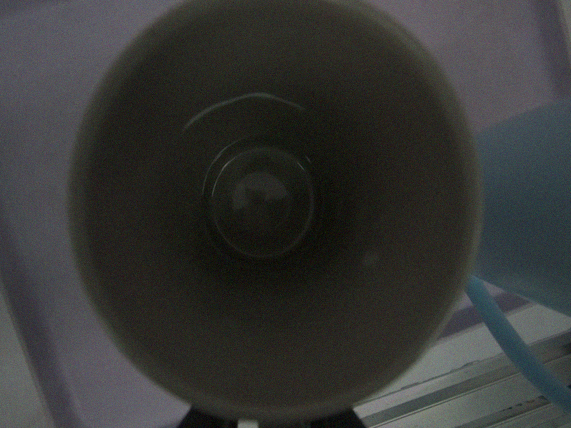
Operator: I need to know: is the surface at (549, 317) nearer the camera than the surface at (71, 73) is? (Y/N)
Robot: N
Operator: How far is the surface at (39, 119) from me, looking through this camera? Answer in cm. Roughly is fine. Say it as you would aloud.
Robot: Thirteen centimetres
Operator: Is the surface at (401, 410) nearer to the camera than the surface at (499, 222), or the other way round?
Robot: The surface at (499, 222)
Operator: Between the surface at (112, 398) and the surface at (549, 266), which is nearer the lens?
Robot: The surface at (549, 266)
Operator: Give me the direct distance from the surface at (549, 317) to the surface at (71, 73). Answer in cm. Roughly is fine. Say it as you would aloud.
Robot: Thirty-six centimetres
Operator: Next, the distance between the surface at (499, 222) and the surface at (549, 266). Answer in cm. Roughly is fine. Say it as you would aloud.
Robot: Two centimetres
